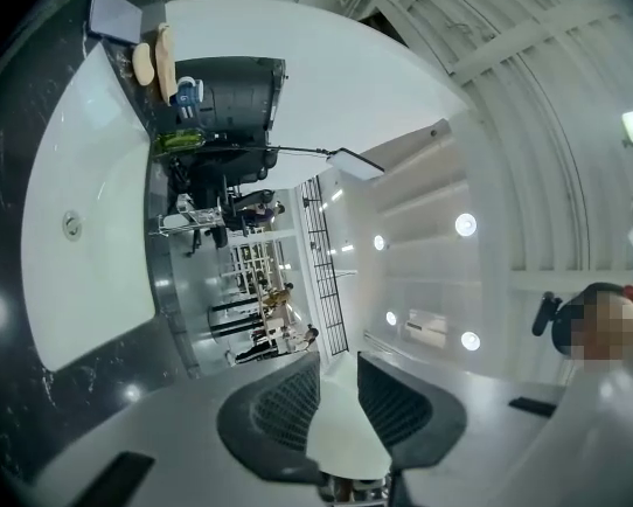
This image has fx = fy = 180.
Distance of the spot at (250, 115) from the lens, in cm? Roughly 115.6 cm.
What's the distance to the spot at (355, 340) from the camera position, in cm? Roughly 622.7 cm.
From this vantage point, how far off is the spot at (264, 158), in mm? Roughly 1721 mm.
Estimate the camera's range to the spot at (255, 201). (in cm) Roughly 222.3 cm.
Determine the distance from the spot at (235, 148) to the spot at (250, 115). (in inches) Roughly 15.7 in.
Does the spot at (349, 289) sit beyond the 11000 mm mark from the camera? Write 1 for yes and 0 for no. 0
